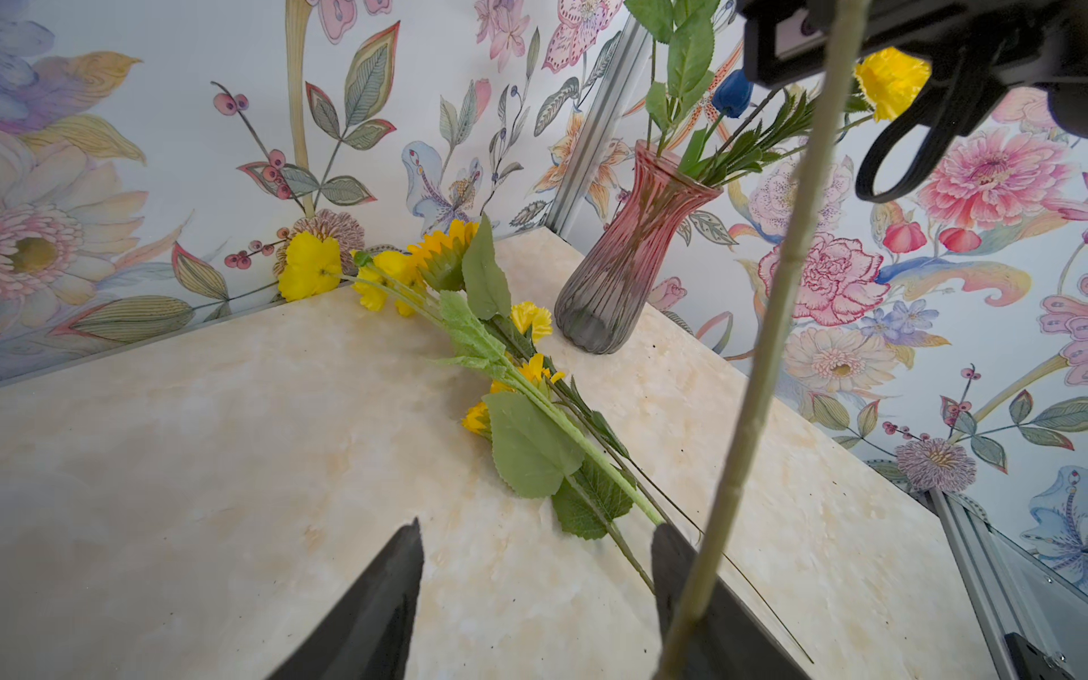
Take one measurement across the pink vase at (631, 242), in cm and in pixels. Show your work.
True size ≈ 20.8 cm
Edges: (570, 339), (677, 171)
Size in pixels = √((677 - 570)² + (339 - 171)²) = 199 px
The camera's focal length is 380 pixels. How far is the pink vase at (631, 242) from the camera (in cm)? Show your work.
Distance from the camera = focal length · true size / size in pixels = 380 · 20.8 / 199 = 39.7 cm
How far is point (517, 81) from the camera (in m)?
0.46
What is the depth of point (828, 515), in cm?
43.5
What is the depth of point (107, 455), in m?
0.22
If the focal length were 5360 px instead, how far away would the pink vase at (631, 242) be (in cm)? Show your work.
Distance from the camera = focal length · true size / size in pixels = 5360 · 20.8 / 199 = 560.2 cm
